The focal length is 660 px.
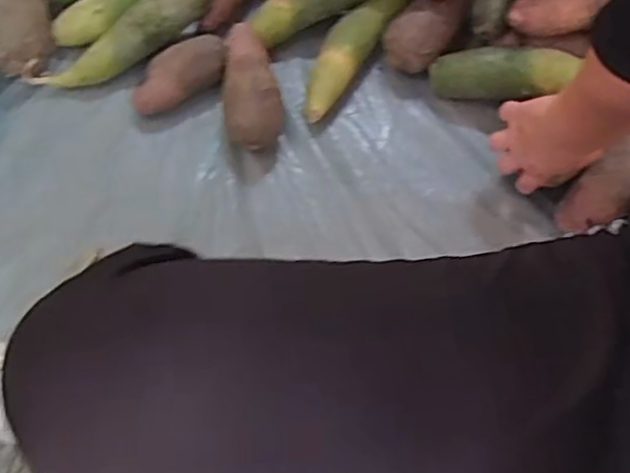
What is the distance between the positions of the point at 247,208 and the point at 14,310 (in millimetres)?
268

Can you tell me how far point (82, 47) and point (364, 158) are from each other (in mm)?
366

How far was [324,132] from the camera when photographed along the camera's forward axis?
0.781m

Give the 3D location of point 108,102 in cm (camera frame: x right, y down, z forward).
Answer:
(-24.7, -16.1, 77.7)

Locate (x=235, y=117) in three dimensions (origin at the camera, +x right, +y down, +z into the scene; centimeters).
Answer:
(-8.7, -13.0, 71.5)

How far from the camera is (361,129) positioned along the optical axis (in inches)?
30.92

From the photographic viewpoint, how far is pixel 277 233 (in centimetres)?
73.5

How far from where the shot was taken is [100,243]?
2.310 feet

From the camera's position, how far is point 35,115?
76.5cm

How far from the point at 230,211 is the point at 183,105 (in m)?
0.142

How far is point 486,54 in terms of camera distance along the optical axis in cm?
76.1

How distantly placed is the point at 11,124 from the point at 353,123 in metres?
0.402

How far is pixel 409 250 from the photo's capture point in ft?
2.444

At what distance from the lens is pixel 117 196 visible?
731mm

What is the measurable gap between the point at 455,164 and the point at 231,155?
0.841 ft

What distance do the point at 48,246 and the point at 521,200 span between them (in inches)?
20.61

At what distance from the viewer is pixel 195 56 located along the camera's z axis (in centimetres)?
74.6

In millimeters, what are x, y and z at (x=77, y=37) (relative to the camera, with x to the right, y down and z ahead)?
(-285, -238, 777)
